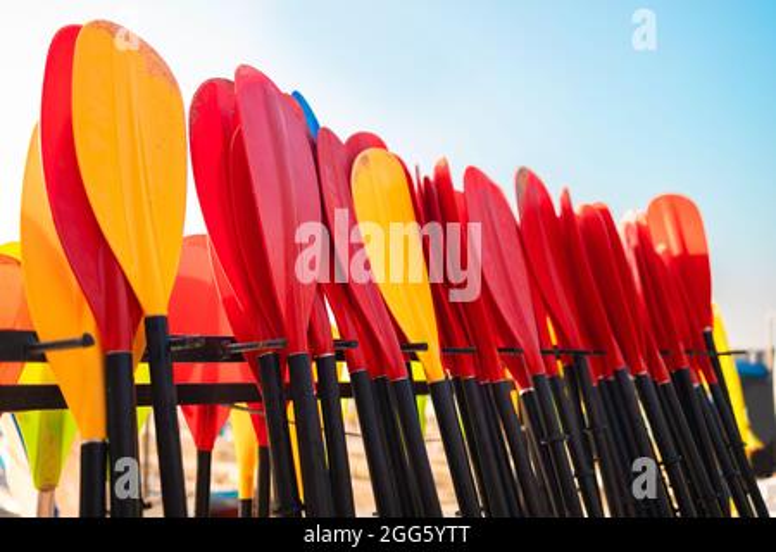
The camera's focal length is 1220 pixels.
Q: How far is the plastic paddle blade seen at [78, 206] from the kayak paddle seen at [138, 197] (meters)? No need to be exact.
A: 0.1m.
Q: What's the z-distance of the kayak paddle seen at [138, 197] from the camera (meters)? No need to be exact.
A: 1.9m.
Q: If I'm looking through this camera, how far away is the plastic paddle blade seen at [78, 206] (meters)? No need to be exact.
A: 1.8m.
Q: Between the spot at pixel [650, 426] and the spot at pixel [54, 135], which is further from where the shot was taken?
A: The spot at pixel [650, 426].
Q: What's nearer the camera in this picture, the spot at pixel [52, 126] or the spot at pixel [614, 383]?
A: The spot at pixel [52, 126].
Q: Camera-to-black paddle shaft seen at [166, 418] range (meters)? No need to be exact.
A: 1.7m.
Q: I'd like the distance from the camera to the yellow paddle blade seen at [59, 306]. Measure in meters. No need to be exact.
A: 1.8m.
